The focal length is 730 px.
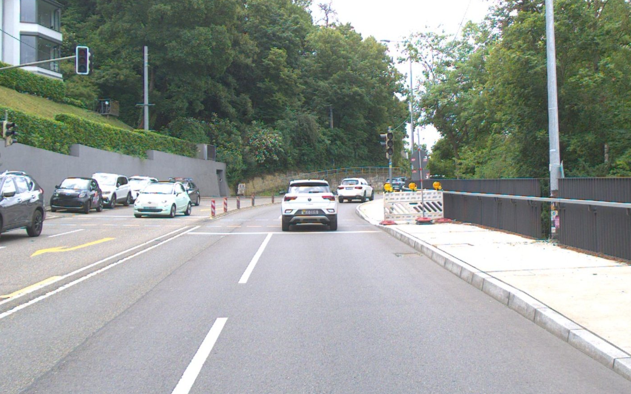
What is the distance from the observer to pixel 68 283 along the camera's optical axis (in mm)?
11616

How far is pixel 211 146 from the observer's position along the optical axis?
62.3 meters

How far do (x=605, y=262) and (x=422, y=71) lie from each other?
35.3 metres

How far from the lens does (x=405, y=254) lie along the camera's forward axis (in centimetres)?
1548

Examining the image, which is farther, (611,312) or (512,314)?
(512,314)

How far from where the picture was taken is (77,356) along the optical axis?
667 centimetres

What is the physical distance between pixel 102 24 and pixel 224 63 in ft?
64.4

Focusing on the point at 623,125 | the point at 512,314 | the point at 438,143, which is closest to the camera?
the point at 512,314

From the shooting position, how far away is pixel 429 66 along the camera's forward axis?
44.8 meters

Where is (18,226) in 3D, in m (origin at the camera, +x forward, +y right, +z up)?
(19.24, -7.63, -0.72)

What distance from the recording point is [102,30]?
62498mm

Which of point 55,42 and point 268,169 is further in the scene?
point 268,169

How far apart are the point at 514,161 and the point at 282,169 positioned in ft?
164

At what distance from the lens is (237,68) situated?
2871 inches

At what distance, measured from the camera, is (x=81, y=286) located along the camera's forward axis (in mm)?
11071

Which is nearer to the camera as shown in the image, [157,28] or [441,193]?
[441,193]

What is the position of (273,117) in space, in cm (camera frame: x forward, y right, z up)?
(7577, -434, 793)

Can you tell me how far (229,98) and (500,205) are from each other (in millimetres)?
50469

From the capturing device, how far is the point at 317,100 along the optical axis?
259ft

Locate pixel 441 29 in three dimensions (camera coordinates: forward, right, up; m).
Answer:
(44.13, 7.74, 9.82)

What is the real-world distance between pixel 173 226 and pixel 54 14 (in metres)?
42.5

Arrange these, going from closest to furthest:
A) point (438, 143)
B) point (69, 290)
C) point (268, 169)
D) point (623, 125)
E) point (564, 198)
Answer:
point (69, 290), point (564, 198), point (623, 125), point (438, 143), point (268, 169)

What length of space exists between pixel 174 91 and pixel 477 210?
4322 centimetres
